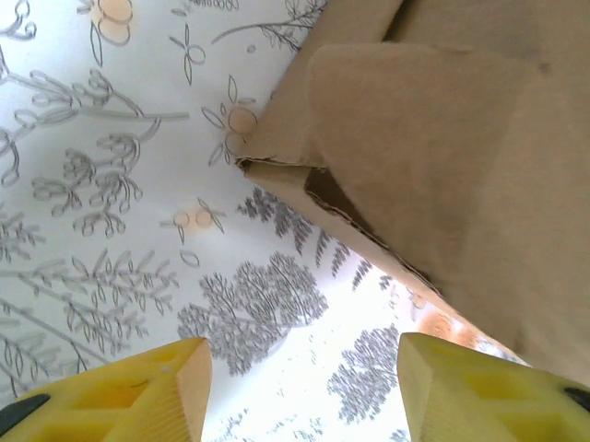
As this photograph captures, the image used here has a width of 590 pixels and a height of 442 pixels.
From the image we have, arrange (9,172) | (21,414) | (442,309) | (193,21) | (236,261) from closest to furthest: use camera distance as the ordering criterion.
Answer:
(21,414) → (9,172) → (193,21) → (236,261) → (442,309)

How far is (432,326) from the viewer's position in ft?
0.794

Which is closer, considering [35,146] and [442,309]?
[35,146]

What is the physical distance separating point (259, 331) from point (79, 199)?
0.095 meters

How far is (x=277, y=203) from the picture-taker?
0.164m

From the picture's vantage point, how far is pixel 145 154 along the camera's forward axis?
13.2 cm

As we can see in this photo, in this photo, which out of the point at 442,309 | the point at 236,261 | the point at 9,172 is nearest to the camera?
the point at 9,172

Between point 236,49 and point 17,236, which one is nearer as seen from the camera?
point 17,236

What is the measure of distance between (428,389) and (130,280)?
0.363ft

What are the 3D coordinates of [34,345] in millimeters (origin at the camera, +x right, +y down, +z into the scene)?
(-90, 43, 122)

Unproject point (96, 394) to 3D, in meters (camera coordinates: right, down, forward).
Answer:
(-0.039, 0.033, 0.069)

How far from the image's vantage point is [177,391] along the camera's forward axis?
7.1 cm

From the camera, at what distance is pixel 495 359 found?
0.074 metres

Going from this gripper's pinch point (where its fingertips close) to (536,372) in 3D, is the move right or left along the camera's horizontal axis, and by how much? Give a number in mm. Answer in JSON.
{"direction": "right", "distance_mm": 44}

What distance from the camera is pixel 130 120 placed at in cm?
12.8

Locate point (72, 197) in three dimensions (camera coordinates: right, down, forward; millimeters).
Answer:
(-77, -8, 122)

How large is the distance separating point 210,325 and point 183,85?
9.9cm

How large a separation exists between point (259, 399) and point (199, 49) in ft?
0.521

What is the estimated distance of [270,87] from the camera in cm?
15.5

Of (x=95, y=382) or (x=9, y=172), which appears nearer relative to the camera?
(x=95, y=382)

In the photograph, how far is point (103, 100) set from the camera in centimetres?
12.3

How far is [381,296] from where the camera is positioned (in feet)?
0.691

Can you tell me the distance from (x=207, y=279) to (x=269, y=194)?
4.6 centimetres

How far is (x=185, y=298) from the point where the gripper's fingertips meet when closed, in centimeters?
7.3

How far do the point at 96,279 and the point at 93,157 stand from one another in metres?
0.044

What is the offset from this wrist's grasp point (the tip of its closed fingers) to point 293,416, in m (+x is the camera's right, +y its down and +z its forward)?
(-0.004, 0.068, 0.094)

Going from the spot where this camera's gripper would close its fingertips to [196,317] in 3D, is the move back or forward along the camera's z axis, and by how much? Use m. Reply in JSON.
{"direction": "forward", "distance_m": 0.058}
